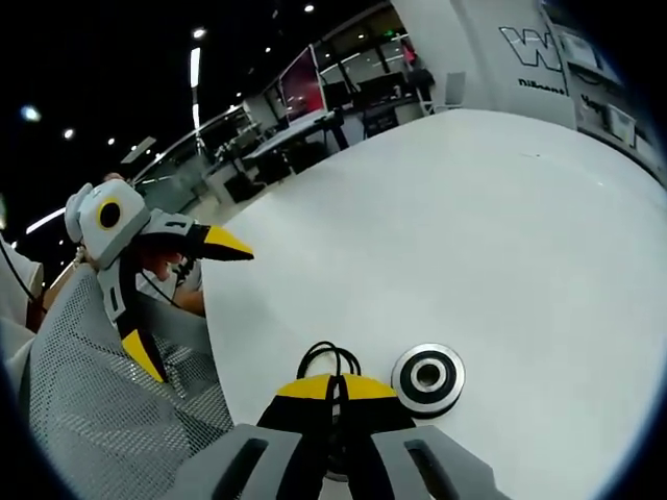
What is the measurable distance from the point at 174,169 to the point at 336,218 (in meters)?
5.258

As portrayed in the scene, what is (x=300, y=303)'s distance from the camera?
7.94 inches

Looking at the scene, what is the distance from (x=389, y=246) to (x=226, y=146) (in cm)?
355.3

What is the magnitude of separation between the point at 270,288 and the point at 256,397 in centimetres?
12.1

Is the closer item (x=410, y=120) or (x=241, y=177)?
(x=410, y=120)

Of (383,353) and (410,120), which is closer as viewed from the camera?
(383,353)

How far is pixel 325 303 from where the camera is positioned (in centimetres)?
19.1

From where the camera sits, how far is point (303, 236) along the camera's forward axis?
0.943 ft

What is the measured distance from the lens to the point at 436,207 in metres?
0.234

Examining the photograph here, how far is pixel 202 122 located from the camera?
3.389m

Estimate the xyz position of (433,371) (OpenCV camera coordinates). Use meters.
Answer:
(0.053, 0.058, 0.103)

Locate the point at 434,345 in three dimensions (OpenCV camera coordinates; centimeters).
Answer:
(5.7, 4.6, 11.4)

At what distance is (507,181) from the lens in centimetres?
22.4

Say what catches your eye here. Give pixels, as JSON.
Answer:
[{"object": "rubber rings", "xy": [329, 360]}]

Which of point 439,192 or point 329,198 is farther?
point 329,198

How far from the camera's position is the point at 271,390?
0.145 m

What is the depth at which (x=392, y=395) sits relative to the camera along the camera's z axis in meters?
0.078

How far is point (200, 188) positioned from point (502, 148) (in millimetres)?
5220
